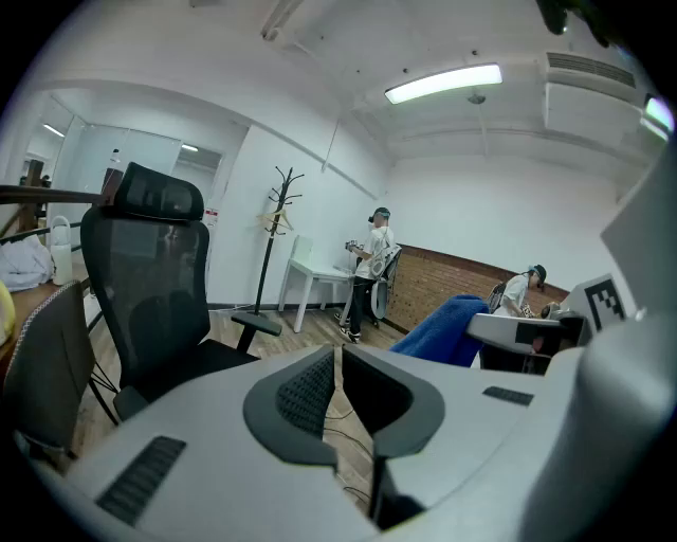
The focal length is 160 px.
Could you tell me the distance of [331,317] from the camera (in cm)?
242.3

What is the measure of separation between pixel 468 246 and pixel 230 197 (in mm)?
3105

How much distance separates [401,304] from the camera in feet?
8.539

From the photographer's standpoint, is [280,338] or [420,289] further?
[420,289]

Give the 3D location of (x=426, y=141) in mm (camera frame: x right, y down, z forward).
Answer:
(1501, -2125, 2036)

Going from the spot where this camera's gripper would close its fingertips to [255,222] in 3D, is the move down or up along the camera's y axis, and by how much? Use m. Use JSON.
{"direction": "up", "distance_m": 0.568}

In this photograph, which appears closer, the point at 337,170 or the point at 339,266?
the point at 337,170

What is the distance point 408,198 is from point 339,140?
153.3 cm

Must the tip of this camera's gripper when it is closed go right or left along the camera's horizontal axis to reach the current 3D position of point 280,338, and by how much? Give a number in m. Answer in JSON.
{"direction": "left", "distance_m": 0.600}

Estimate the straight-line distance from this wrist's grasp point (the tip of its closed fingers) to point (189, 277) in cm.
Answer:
75.9

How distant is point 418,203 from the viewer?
247.5 centimetres

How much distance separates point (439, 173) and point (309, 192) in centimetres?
223.2

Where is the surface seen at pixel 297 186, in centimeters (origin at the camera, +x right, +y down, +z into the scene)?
(-48.1, -101.5, 182.7)

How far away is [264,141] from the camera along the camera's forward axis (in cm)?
141.5

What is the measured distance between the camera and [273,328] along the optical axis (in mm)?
662

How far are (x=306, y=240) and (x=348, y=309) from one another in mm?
1106

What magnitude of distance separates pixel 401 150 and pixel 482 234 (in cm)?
205.8

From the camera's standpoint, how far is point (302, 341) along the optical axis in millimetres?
1633

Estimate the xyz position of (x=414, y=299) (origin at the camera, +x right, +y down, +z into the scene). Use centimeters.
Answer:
(128.1, 50.3, 247.0)

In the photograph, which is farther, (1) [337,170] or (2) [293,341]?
(1) [337,170]

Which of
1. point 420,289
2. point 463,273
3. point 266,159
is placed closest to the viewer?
point 266,159

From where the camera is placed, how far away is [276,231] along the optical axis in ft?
5.432

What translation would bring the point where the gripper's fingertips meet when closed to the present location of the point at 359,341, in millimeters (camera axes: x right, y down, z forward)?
(285, 896, 1857)

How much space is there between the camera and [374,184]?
8.670 feet

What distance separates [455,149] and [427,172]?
0.622 metres

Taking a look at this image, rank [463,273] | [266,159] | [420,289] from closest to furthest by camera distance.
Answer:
[266,159] → [463,273] → [420,289]

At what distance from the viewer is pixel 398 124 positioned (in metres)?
1.986
